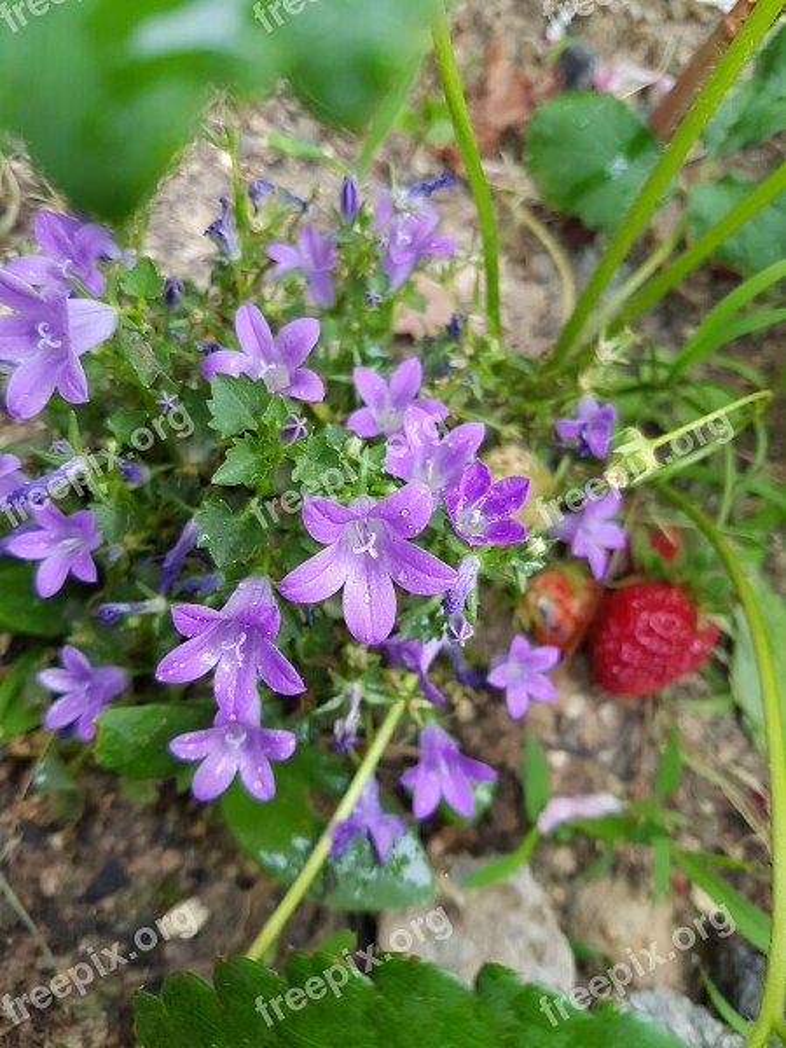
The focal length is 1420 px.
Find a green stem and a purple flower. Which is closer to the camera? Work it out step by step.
Green stem: at (325, 839), depth ≈ 28.4 cm
Purple flower: at (369, 559), depth ≈ 22.7 cm
Comparison: 22.7 < 28.4
Closer to the camera: purple flower
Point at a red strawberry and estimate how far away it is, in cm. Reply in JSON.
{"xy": [647, 638], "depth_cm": 32.5}
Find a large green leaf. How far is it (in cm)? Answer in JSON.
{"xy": [378, 1010], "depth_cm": 23.2}
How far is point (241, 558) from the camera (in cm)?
23.6
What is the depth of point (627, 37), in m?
0.420
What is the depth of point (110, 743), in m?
0.270
